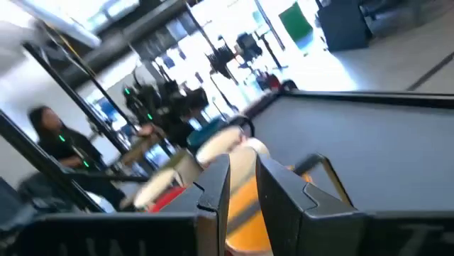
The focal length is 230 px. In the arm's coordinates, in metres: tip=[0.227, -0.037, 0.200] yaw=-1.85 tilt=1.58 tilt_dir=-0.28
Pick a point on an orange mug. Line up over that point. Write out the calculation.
Orange mug: at (248, 207)
Spot straight below the gripper: below the picture
Gap right in the picture: about -0.040 m
Gap up in the picture: about 0.086 m
Picture right, in the arm's axes = (cos(yaw), sin(yaw)) = (cos(-1.85), sin(-1.85)) = (-0.276, -0.961)
Picture up, in the arm's axes = (-sin(yaw), cos(yaw)) = (0.961, -0.276)
Move = gap right * picture right + gap up * picture up = -0.040 * (-0.276, -0.961) + 0.086 * (0.961, -0.276) = (0.094, 0.015) m
Target = tip + move = (0.227, -0.037) + (0.094, 0.015) = (0.321, -0.022) m
Distance to move = sqrt(0.094^2 + 0.015^2) = 0.095 m
Lined up before the move (within 0.02 m)? 0.095 >= 0.02, so no
